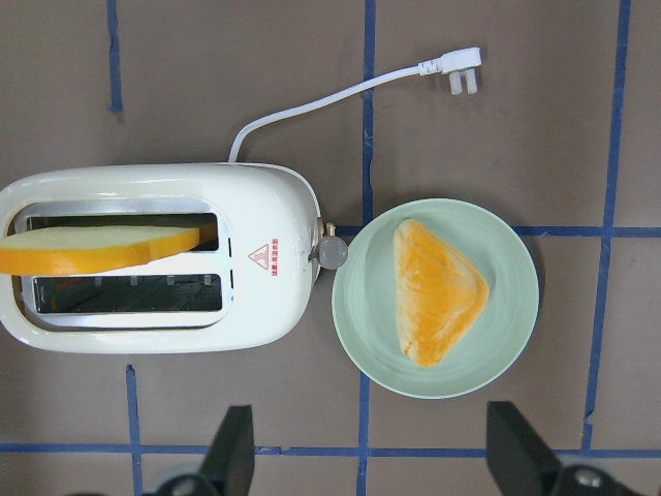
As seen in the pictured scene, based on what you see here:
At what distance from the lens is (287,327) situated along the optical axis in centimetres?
33.1

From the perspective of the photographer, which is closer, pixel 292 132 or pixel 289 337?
pixel 292 132

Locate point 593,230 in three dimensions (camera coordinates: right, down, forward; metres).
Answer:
(0.254, -0.017, 0.468)

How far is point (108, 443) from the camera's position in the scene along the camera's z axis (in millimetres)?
515

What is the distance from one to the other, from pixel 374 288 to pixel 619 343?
25.5cm

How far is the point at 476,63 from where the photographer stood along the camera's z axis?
425 mm

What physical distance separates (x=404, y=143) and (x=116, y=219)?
0.26m

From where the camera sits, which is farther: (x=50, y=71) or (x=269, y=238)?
(x=50, y=71)

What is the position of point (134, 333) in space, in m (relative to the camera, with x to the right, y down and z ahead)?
(-0.135, 0.058, 0.328)

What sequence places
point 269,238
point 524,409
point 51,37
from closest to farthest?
point 269,238
point 51,37
point 524,409

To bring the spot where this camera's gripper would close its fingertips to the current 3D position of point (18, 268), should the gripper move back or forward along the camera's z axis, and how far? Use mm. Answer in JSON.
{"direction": "forward", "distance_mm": 98}

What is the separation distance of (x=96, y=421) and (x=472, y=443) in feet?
1.31

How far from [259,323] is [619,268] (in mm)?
365

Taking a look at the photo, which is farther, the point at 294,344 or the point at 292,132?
the point at 294,344

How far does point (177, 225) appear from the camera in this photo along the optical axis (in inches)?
13.22

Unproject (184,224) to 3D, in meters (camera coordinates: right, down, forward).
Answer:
(-0.104, -0.016, 0.337)

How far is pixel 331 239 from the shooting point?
34.3 centimetres

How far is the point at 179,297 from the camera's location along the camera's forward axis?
363 mm

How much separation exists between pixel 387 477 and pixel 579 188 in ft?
1.17

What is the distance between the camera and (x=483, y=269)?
0.47m

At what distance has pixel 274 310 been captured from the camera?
32.4 cm

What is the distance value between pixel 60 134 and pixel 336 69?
274 millimetres

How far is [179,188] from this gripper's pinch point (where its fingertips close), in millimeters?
212

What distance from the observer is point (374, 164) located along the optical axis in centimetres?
46.3

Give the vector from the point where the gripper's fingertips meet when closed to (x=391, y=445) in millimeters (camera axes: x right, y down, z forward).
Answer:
(51, 151, 347)

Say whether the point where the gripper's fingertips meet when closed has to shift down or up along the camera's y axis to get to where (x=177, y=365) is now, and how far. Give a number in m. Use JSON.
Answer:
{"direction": "down", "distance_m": 0.064}

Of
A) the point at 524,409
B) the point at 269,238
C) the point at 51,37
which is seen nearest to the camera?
the point at 269,238
